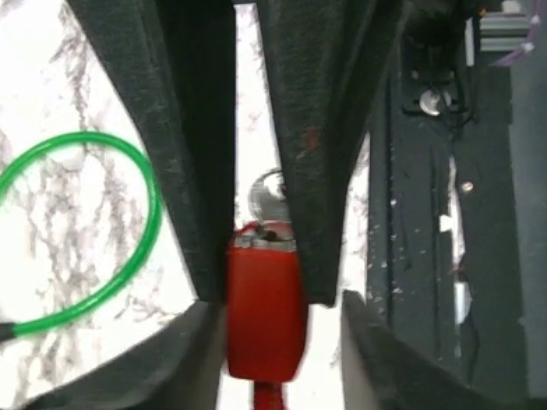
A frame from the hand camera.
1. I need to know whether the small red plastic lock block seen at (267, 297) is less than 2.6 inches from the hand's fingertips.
Yep
